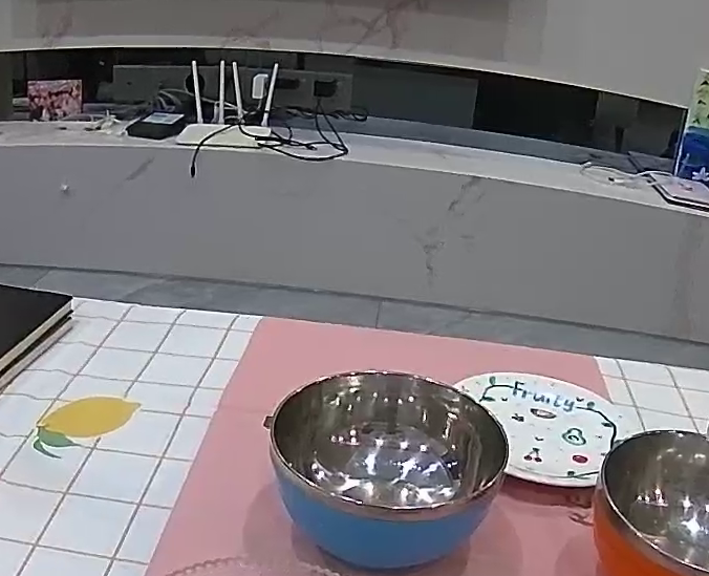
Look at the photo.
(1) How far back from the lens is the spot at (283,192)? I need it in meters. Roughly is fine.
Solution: 1.7
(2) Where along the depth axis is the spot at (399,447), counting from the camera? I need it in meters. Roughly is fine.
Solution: 0.5
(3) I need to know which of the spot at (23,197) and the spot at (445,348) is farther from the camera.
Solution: spot at (23,197)
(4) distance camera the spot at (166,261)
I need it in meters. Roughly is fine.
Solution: 1.8
